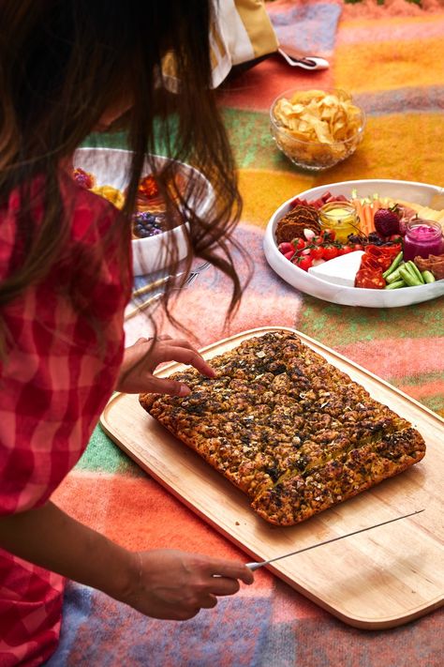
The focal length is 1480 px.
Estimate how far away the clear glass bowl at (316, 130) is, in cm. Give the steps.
Edges: (271, 128), (363, 128)
Physical size parallel to the image plane: about 16.5 cm
Size in the image = 363 - 271 = 92 px
Distance = focal length * physical size / size in the image = 1480 * 16.5 / 92 = 265.4 cm
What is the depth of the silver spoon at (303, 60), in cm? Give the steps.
Edges: (278, 54), (329, 66)
Physical size parallel to the image plane: about 10.5 cm
Size in the image = sqrt((329 - 278)^2 + (66 - 54)^2) = 52 px
Distance = focal length * physical size / size in the image = 1480 * 10.5 / 52 = 298.8 cm
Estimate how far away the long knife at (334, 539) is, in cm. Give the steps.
Edges: (247, 568), (422, 509)
Physical size parallel to the image plane: about 22.8 cm
Size in the image = sqrt((422 - 247)^2 + (568 - 509)^2) = 185 px
Distance = focal length * physical size / size in the image = 1480 * 22.8 / 185 = 182.4 cm
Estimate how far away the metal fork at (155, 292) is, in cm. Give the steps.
Edges: (124, 316), (206, 263)
Physical size parallel to the image plane: about 15.3 cm
Size in the image = sqrt((206 - 124)^2 + (316 - 263)^2) = 98 px
Distance = focal length * physical size / size in the image = 1480 * 15.3 / 98 = 231.1 cm
